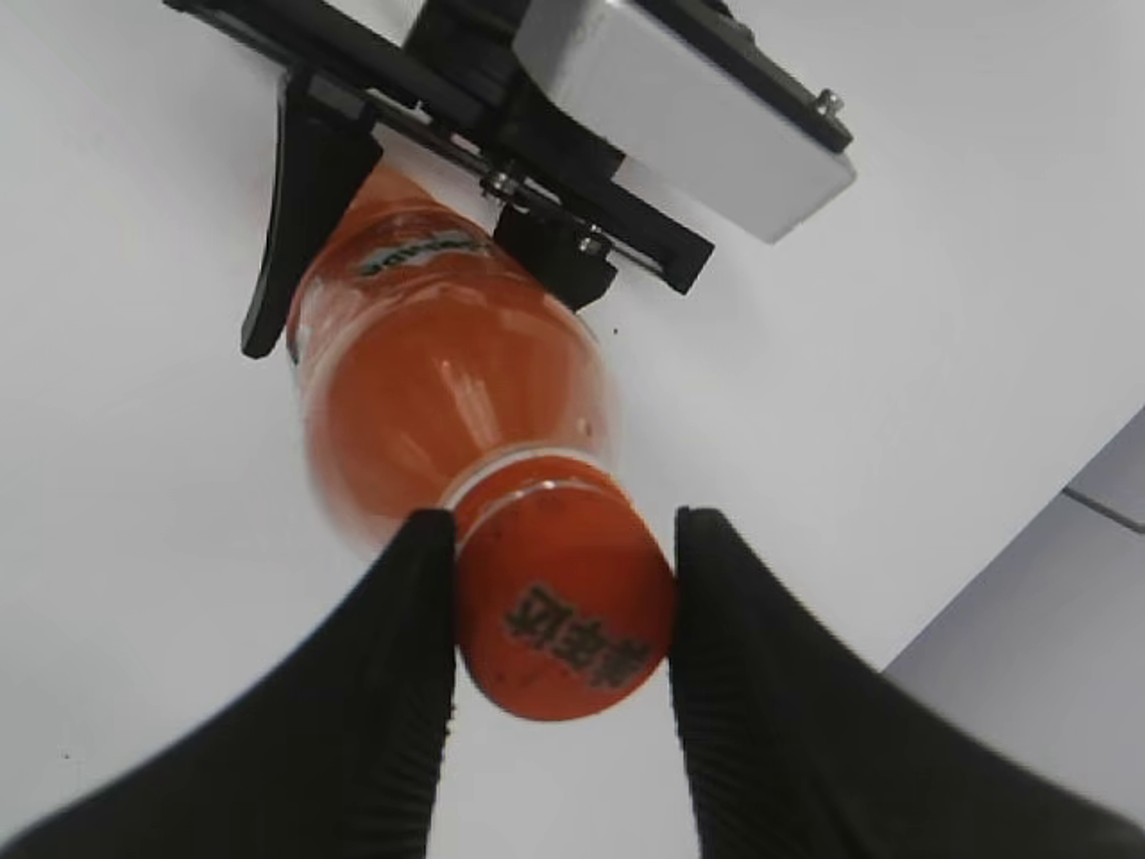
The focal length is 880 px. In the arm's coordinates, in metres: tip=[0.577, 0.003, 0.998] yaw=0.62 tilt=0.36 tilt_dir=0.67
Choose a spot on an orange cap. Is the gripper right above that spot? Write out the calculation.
Orange cap: at (564, 618)
Spot straight below the gripper: (568, 580)
Gap right in the image ≈ -0.006 m
Gap up in the image ≈ 0.004 m
Image right, in the arm's axes = (cos(yaw), sin(yaw)) = (cos(0.62), sin(0.62)) = (0.814, 0.581)
Image up, in the arm's axes = (-sin(yaw), cos(yaw)) = (-0.581, 0.814)
Move = gap right × image right + gap up × image up = -0.006 × (0.814, 0.581) + 0.004 × (-0.581, 0.814) = (-0.007, 0.000) m
New position = tip + move = (0.577, 0.003) + (-0.007, 0.000) = (0.570, 0.003) m
Distance to move = √((-0.007)² + 0.000²) = 0.007 m
Lined up (within 0.02 m)? 0.007 < 0.02, so yes
